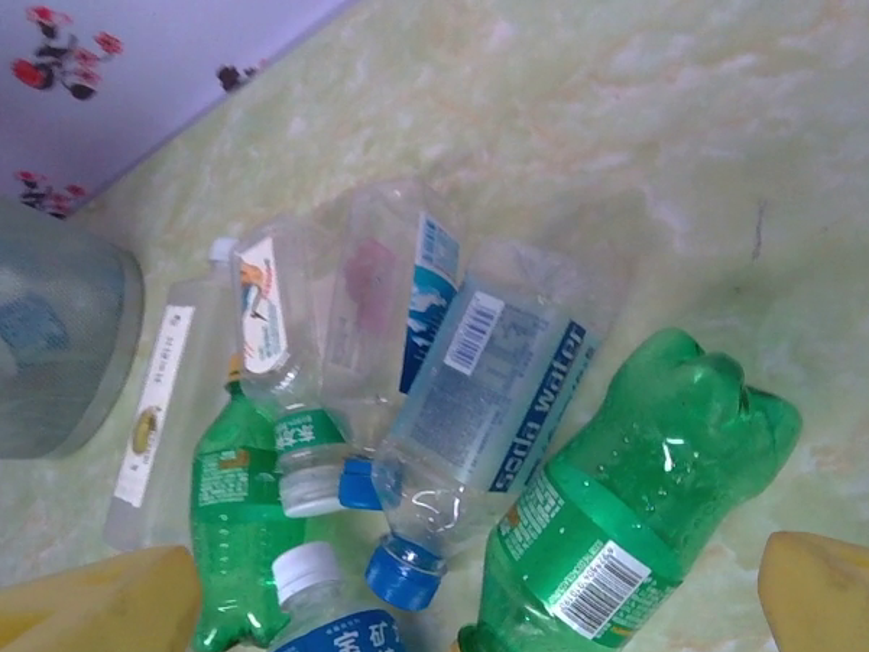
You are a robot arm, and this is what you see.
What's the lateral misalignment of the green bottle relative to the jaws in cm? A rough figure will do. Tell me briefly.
About 5 cm right.

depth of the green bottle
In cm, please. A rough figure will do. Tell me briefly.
18 cm.

